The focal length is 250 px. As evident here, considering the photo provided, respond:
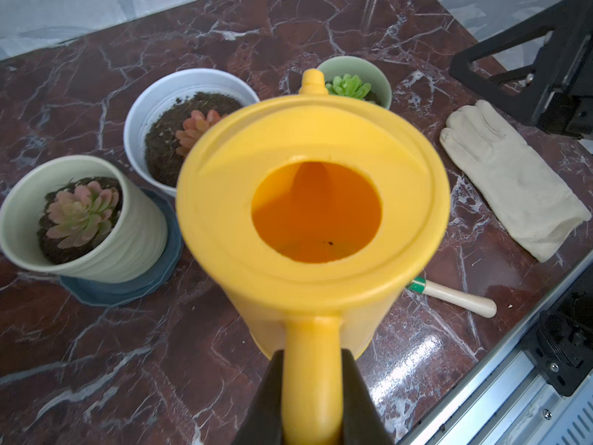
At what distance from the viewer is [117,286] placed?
306 millimetres

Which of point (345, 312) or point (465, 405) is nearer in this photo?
point (345, 312)

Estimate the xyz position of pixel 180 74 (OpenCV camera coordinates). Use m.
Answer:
(-0.116, -0.140, 0.259)

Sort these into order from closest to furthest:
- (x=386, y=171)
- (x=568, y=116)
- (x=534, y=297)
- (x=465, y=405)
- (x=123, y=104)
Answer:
(x=386, y=171) < (x=568, y=116) < (x=465, y=405) < (x=534, y=297) < (x=123, y=104)

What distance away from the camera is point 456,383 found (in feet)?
0.947

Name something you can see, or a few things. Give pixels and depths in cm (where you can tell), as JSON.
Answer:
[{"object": "watering can", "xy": [312, 215]}, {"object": "succulent", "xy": [348, 86], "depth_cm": 30.0}, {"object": "white pot", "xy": [158, 101], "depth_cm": 26.6}]

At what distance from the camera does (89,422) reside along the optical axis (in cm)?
27.0

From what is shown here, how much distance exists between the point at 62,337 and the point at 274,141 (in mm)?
355

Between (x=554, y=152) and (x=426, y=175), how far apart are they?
1.714 feet

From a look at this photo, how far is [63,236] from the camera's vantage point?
24.6 cm

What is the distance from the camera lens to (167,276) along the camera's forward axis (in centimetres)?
31.1

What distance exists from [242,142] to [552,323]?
0.437 m

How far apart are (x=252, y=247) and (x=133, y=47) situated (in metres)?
0.520

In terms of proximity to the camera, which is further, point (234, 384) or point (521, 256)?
point (521, 256)

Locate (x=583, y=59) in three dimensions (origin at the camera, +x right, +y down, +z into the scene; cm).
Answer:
(17.8, -9.5, 14.3)

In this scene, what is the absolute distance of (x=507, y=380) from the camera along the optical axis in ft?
0.954

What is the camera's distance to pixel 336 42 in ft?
1.500

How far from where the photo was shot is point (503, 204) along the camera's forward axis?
14.21 inches
